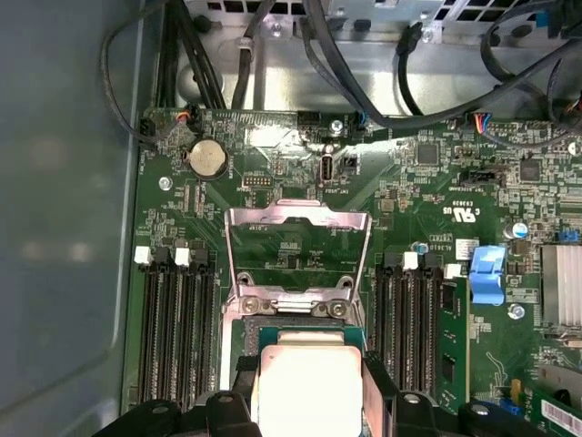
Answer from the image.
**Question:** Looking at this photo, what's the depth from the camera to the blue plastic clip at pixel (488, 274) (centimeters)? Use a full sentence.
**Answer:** The camera sees the blue plastic clip at pixel (488, 274) at a depth of 19.2 centimeters.

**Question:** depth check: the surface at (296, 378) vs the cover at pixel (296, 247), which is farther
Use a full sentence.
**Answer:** Between the surface at (296, 378) and the cover at pixel (296, 247), the greater distance from the camera belongs to the cover at pixel (296, 247).

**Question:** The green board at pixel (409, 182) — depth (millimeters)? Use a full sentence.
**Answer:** In camera coordinates, the green board at pixel (409, 182) has a depth of 201 millimeters.

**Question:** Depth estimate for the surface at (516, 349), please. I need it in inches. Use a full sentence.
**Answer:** The estimated depth of the surface at (516, 349) from the camera is 7.6 inches.

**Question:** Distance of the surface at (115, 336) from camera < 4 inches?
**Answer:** No

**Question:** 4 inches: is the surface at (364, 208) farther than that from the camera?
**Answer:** Yes

